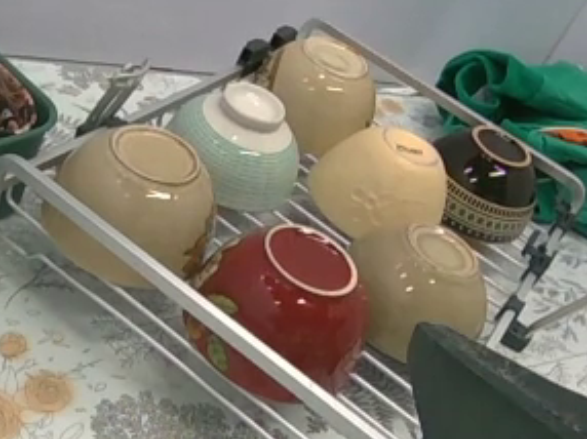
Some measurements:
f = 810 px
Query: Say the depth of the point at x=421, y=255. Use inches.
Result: 21
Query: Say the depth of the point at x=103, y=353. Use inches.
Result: 20
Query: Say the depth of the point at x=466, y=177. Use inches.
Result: 27
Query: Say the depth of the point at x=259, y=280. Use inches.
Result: 18
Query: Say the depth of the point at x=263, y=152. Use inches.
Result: 23
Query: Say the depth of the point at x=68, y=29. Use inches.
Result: 29
